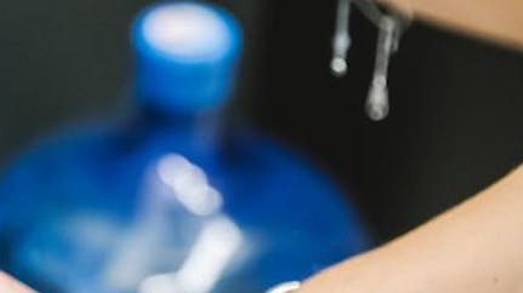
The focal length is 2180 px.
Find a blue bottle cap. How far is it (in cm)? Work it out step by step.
Pixel: (185, 55)
Edge pixels: (180, 111), (191, 0)
Apparent size = sqrt((191 - 180)^2 + (111 - 0)^2) = 112 px
Physical size: about 5.4 cm
Distance from the camera = focal length * physical size / apparent size = 2180 * 5.4 / 112 = 105.1 cm
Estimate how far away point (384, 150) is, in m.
1.208
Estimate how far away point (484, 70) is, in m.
1.116
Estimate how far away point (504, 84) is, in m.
1.106
